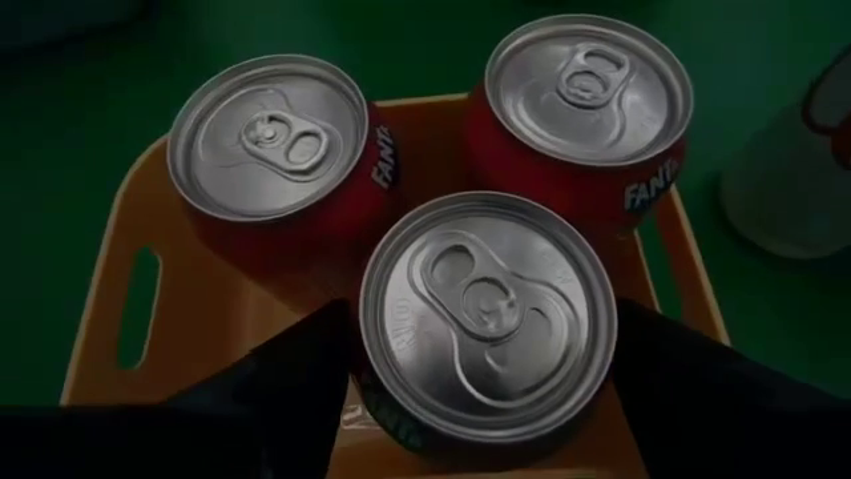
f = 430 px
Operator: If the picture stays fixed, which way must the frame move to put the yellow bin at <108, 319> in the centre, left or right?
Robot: left
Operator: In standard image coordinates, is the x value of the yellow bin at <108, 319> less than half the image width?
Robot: yes
